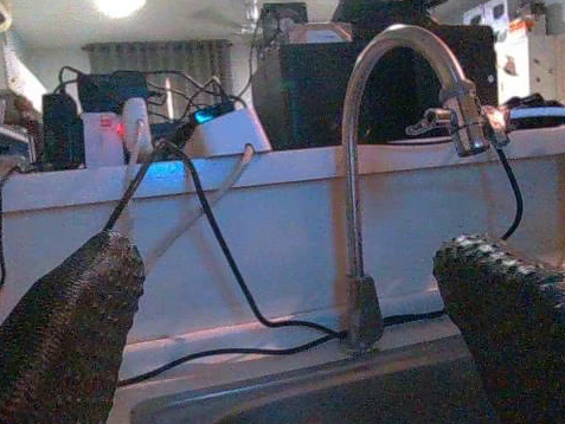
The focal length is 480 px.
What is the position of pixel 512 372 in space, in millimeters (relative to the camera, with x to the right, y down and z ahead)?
(36, 25, 77)

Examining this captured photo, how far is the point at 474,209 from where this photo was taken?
63.2 cm

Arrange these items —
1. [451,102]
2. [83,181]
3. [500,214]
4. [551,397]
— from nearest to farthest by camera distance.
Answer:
[551,397], [451,102], [83,181], [500,214]

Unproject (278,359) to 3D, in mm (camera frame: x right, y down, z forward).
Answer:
(-5, 165, 531)

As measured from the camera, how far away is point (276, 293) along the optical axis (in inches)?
21.70

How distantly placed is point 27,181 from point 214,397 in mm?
279

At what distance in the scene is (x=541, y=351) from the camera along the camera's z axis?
7.0 centimetres

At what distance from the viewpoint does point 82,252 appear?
88 millimetres

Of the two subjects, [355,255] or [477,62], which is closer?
[355,255]

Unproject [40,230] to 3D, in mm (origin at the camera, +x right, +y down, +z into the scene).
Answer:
(-241, 18, 461)

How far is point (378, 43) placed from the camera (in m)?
0.432

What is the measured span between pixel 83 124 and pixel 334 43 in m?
0.348

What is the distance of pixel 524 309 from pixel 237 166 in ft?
1.362

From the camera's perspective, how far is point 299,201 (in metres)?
0.548

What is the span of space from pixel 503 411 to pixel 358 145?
19.23 inches

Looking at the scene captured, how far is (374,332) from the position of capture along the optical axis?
51.2cm

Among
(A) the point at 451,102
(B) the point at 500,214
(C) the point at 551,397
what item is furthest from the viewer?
(B) the point at 500,214

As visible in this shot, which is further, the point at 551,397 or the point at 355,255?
the point at 355,255

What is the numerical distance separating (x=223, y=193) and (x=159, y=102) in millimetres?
148

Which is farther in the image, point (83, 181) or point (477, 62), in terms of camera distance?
point (477, 62)

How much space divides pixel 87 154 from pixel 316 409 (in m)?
0.366

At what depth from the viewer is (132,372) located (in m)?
0.500

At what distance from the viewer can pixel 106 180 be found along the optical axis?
0.473 m
